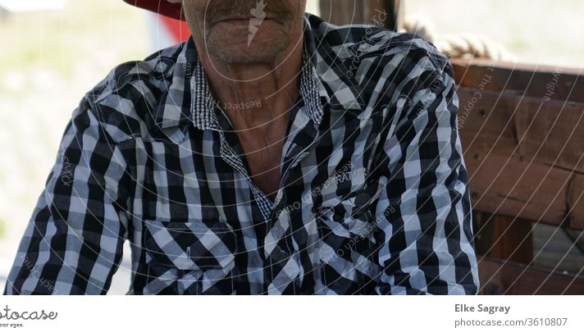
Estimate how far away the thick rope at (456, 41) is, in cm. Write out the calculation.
Opposite edges: (402, 25), (512, 61)
Real span: about 30.2 cm
Apparent span = sqrt((512 - 402)^2 + (61 - 25)^2) = 116 px
Focal length: about 920 px
Depth = focal length * real span / apparent span = 920 * 30.2 / 116 = 239.5 cm
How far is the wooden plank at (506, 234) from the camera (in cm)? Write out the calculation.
Opposite edges: (475, 240), (533, 240)
Real span: about 13.4 cm
Apparent span = 533 - 475 = 58 px
Depth = focal length * real span / apparent span = 920 * 13.4 / 58 = 212.6 cm
